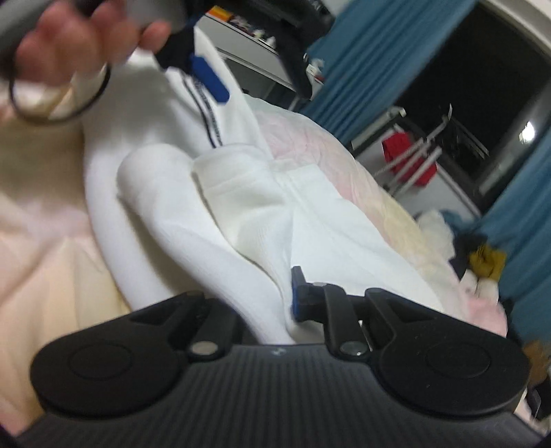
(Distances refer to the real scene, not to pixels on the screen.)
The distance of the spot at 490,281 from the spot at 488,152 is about 1.01 meters.
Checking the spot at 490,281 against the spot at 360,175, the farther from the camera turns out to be the spot at 490,281.
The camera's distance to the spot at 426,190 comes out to 1.52 meters.
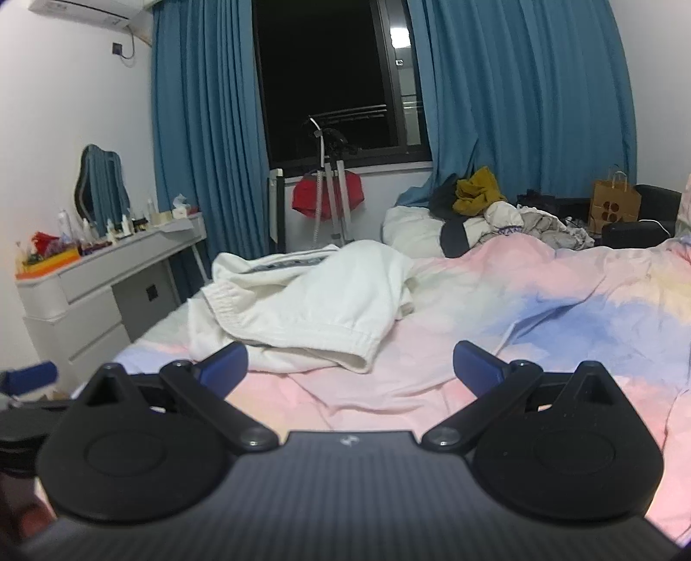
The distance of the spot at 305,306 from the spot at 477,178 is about 1.25 meters.
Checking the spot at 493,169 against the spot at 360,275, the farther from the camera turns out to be the spot at 493,169.
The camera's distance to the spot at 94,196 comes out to 1.36 meters.
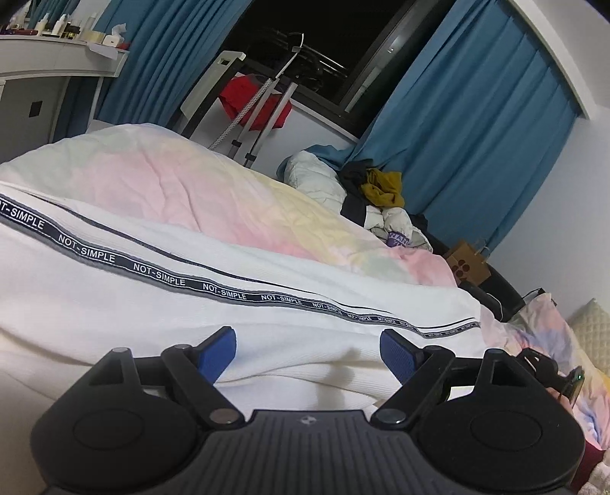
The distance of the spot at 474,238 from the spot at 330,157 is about 1.26 meters.
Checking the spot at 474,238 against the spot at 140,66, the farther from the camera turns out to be the spot at 474,238.
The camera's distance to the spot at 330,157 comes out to 1.42 meters.
